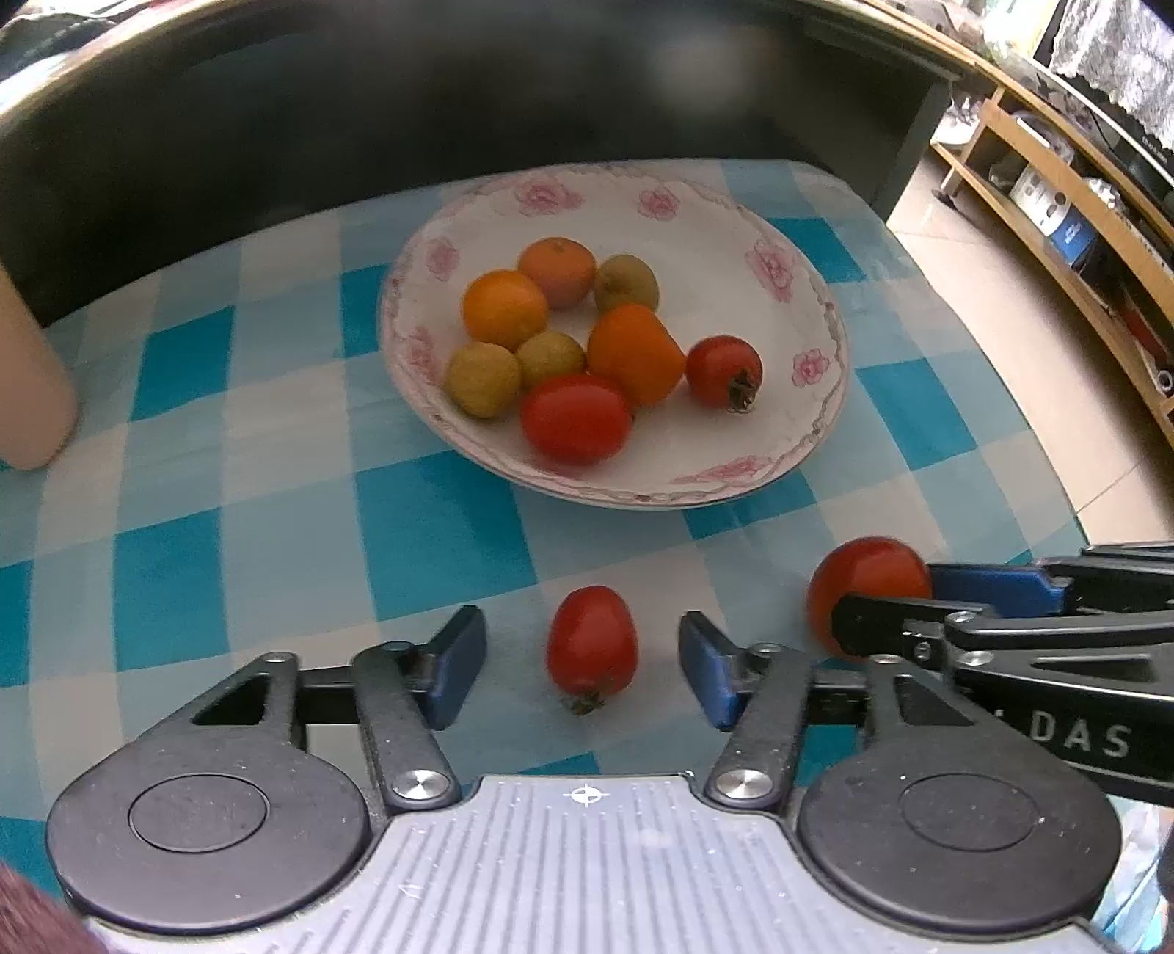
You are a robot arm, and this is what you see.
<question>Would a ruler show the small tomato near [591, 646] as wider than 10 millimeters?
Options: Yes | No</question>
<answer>Yes</answer>
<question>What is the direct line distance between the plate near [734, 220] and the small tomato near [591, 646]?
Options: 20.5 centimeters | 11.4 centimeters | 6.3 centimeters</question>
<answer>20.5 centimeters</answer>
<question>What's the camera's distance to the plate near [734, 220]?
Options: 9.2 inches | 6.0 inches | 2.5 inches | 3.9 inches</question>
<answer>9.2 inches</answer>
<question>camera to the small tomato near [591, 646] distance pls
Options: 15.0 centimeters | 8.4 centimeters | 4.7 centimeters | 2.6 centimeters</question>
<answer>15.0 centimeters</answer>
